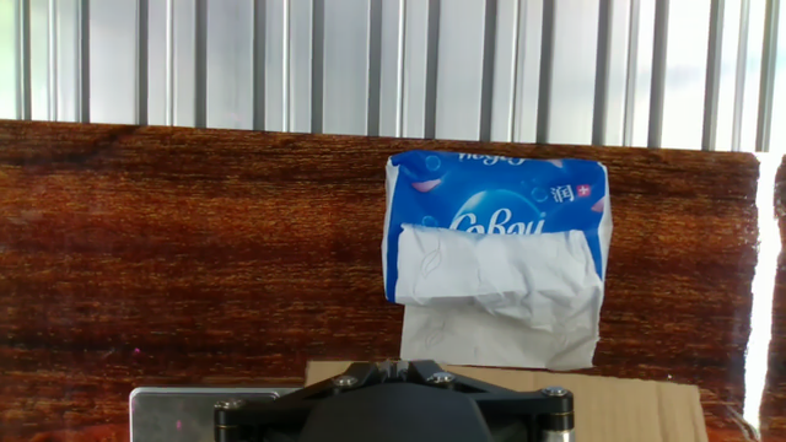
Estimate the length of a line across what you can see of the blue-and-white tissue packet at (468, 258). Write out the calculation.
Physical span ≈ 14.3 cm
Edges: (381, 254), (605, 266)
Apparent span = sqrt((605 - 381)^2 + (266 - 254)^2) = 224 px
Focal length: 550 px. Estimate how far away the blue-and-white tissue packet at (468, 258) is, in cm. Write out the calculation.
Depth = focal length * physical span / apparent span = 550 * 14.3 / 224 = 35.1 cm
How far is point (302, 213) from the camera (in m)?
0.40
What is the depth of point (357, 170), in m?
0.40
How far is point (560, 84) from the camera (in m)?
0.40
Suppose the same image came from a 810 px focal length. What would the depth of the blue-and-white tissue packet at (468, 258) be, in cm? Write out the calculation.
Depth = focal length * physical span / apparent span = 810 * 14.3 / 224 = 51.7 cm
